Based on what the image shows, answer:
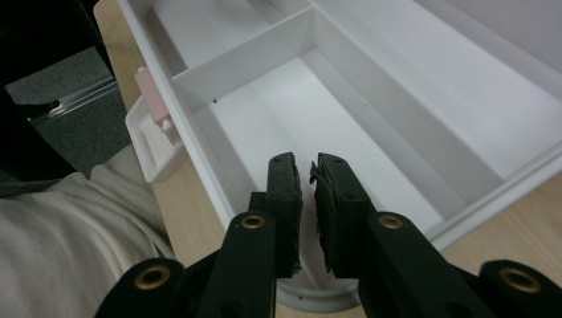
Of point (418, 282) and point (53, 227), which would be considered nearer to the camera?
point (418, 282)

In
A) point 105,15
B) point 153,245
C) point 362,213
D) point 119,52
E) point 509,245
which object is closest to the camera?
point 362,213

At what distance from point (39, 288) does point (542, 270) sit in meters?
0.339

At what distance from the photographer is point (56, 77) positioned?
1291 mm

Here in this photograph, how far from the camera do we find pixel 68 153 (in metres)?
1.083

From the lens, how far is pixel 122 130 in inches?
43.04

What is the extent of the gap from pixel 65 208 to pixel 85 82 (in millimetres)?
1222

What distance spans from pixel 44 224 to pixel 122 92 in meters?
0.146

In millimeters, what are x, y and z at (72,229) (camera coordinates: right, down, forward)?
(-181, 62, 248)

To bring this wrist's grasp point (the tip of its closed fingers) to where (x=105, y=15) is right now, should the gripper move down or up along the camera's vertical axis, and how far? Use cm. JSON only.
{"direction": "up", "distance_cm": 19.5}

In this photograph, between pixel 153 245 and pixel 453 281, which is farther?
pixel 153 245

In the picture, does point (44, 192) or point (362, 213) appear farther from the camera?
point (44, 192)

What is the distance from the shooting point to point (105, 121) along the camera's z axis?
112.5 cm

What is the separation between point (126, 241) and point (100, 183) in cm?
10.9

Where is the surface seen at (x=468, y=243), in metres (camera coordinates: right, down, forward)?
(0.128, 0.058, 0.195)

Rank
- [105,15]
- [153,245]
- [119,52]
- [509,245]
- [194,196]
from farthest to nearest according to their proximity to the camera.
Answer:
1. [105,15]
2. [119,52]
3. [153,245]
4. [194,196]
5. [509,245]

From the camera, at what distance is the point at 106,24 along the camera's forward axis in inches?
14.37

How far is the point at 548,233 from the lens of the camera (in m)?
0.190

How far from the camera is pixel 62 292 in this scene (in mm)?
210

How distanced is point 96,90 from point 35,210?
3.786 feet

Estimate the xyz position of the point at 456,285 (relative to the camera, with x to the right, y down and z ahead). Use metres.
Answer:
(0.032, 0.023, 0.052)

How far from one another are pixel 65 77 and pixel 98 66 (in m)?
0.160

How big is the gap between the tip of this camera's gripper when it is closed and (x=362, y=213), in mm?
41

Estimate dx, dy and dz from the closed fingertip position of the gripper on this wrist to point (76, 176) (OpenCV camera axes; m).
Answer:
(-0.257, 0.016, 0.236)

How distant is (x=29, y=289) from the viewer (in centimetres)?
20.0

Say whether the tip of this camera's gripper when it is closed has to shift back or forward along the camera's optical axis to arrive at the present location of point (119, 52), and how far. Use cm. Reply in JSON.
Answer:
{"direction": "forward", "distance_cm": 22.3}

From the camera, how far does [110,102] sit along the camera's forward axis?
1.163 m
